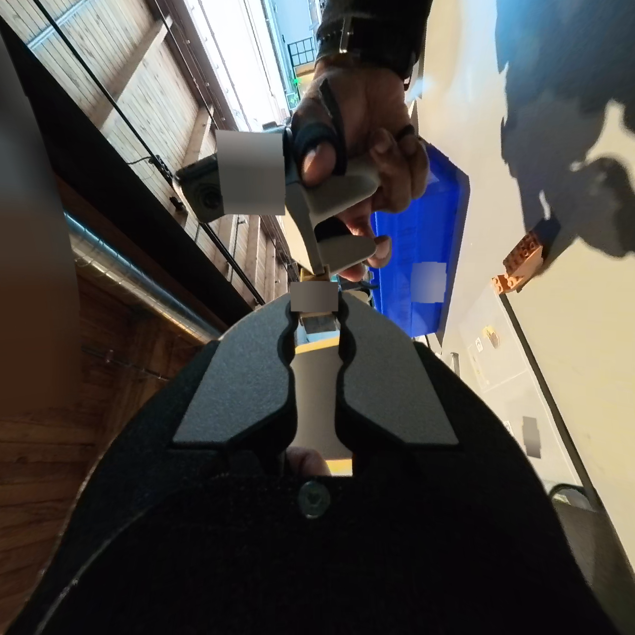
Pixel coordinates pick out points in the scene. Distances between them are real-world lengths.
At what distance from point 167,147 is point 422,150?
5.321 m

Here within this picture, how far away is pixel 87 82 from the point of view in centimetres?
294.8

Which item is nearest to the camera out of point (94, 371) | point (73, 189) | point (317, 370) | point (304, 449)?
point (304, 449)

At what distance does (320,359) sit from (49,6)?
460.9cm

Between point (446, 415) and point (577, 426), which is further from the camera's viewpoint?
point (577, 426)

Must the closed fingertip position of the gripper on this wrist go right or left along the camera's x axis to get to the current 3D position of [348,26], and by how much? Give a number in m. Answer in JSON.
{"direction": "right", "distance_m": 0.022}

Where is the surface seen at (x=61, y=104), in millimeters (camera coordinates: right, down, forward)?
(-1522, -1267, 1581)

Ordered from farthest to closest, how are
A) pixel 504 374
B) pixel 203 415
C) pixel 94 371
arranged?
pixel 94 371
pixel 504 374
pixel 203 415

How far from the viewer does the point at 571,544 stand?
0.204 meters

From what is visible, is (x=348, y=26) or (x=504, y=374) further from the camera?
(x=504, y=374)

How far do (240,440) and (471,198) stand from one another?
0.343 metres

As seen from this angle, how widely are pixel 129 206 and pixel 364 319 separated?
2.778 metres

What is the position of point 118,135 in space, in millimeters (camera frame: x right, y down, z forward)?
(-2400, -2193, 3214)

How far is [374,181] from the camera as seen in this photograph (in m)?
0.157

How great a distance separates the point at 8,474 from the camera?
1836 mm

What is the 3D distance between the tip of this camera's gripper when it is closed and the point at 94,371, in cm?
321.9

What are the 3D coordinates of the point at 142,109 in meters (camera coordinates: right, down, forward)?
(-2.456, -2.905, 3.729)

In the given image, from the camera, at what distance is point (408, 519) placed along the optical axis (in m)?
0.046

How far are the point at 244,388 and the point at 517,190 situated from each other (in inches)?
10.50

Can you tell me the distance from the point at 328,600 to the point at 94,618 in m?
0.032

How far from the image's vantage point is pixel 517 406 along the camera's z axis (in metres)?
0.261

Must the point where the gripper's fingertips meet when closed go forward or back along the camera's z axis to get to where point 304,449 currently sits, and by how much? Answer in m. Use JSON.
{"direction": "back", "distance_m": 0.026}

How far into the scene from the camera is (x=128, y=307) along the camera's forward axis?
3065 mm

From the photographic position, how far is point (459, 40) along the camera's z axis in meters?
0.276

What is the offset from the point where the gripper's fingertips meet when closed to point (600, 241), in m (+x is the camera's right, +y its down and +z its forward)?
(0.166, -0.033, 0.012)

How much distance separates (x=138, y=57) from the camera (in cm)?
362.5

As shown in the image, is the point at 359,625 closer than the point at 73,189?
Yes
